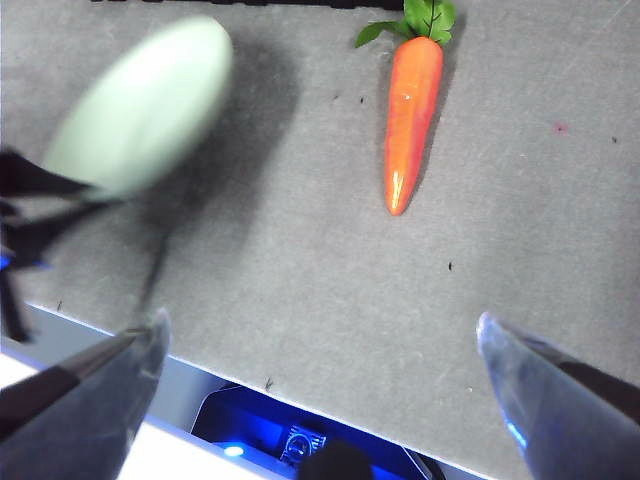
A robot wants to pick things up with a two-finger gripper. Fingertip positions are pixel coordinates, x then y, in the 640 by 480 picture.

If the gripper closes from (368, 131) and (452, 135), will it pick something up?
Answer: Yes

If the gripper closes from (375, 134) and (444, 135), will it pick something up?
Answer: Yes

